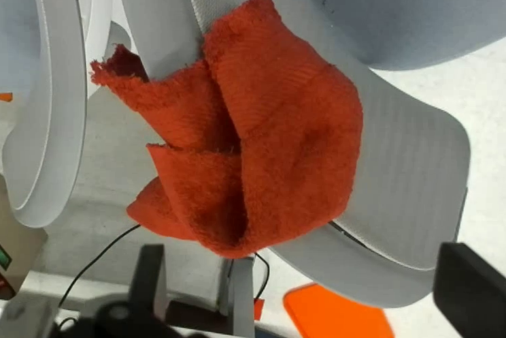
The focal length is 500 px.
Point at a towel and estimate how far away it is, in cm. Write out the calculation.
Location: (252, 115)
Edge pixels: (154, 163), (352, 84)
Size in pixels = sqrt((352 - 154)**2 + (163 - 84)**2) = 213 px
Actual size ~ 14.9 cm
Depth = focal length * actual size / size in pixels = 500 * 14.9 / 213 = 35.0 cm
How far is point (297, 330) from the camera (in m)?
1.719
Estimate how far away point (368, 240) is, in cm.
42.1
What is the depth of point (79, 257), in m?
1.686
